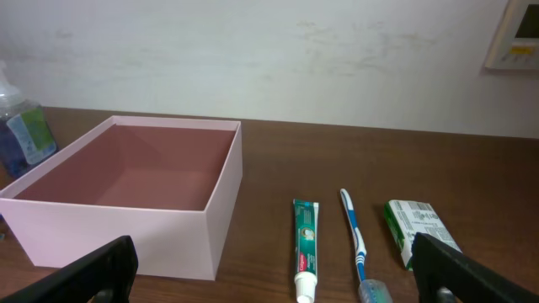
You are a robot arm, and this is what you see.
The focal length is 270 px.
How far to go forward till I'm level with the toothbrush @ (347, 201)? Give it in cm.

24 cm

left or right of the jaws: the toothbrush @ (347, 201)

right

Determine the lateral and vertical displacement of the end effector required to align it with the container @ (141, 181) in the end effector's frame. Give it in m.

left: 0.20 m, down: 0.15 m

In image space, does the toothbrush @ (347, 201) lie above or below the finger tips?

above

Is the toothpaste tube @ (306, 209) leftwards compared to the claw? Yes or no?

no

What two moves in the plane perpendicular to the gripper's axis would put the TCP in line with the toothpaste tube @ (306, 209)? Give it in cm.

right: 5 cm, down: 14 cm

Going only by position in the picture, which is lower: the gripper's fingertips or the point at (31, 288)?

the point at (31, 288)

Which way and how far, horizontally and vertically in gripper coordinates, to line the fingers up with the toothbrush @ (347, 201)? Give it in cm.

right: 11 cm, down: 14 cm

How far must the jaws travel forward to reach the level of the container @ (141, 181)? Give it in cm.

29 cm

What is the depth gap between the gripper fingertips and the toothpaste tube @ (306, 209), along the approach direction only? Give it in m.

0.22 m

